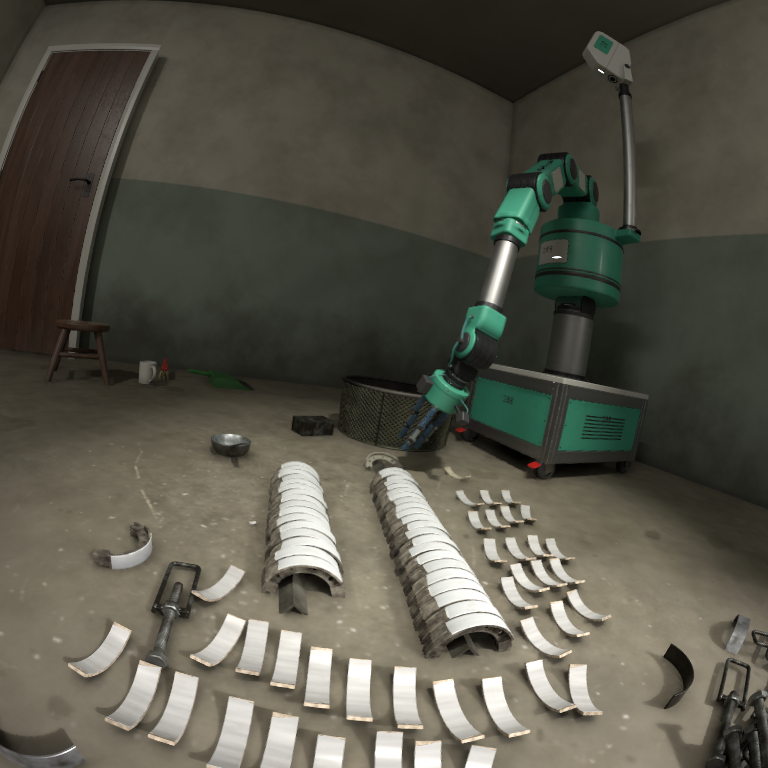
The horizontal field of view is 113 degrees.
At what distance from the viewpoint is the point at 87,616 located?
0.909 ft

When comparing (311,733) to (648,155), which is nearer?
(311,733)

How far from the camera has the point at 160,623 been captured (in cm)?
31.4

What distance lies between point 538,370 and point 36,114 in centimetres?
364.4

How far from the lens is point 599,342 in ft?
6.11

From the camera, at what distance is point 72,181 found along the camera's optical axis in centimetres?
152.9

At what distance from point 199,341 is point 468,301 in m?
1.83

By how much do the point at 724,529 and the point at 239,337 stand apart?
241.5 cm

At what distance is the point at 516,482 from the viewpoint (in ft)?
3.46

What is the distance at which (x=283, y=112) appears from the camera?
6.619 feet

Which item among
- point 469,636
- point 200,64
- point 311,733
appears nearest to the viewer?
point 311,733

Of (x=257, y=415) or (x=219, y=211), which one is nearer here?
(x=257, y=415)

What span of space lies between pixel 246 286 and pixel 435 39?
7.327 feet

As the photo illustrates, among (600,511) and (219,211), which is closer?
(600,511)

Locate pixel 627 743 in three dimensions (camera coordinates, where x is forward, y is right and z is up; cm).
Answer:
(20.6, 23.5, -34.7)

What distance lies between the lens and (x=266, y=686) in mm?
275

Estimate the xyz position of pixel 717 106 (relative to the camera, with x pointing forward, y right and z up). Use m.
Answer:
(1.050, 1.640, 1.365)

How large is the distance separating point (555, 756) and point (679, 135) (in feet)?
7.82

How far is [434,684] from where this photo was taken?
0.973ft

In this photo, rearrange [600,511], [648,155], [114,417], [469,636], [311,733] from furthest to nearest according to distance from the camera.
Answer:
[648,155], [114,417], [600,511], [469,636], [311,733]

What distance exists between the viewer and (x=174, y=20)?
1.56 metres

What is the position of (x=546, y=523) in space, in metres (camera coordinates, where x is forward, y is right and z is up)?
(0.775, 0.360, -0.309)

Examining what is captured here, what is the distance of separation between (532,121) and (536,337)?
69.05 inches
